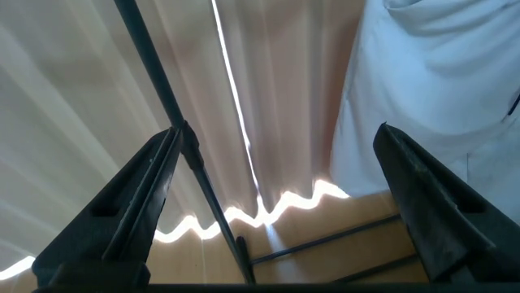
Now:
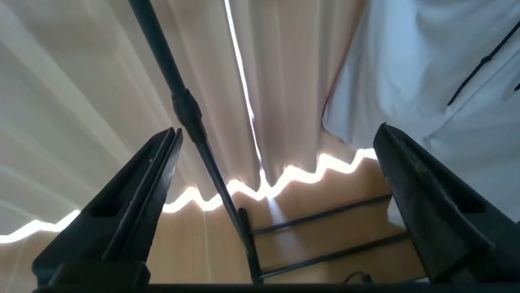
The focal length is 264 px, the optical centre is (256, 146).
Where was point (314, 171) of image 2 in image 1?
[310, 197]
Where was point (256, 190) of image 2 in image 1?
[254, 216]
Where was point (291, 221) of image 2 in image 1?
[290, 249]
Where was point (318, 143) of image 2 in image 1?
[312, 170]
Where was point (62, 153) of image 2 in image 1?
[62, 184]
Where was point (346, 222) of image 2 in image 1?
[345, 248]
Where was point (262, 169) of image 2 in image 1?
[259, 196]
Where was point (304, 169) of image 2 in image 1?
[301, 195]
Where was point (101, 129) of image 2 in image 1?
[101, 160]
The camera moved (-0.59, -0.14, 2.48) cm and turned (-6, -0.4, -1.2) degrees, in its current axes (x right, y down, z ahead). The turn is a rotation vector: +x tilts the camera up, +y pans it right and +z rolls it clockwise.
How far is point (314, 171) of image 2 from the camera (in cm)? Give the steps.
In image 1: (310, 197)
Lens distortion: small
With the camera's turn undone = (310, 197) rotated by (6, 0.4, 1.2) degrees = (310, 170)
Parallax in x = 310 - 314 = -4 px, too small to triangulate
Estimated depth ≈ 113.4 cm
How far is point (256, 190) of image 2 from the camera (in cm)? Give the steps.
In image 1: (254, 216)
Lens distortion: small
With the camera's turn undone = (254, 216) rotated by (6, 0.4, 1.2) degrees = (255, 187)
Parallax in y = 187 - 190 = -3 px, too small to triangulate
Estimated depth ≈ 113.4 cm
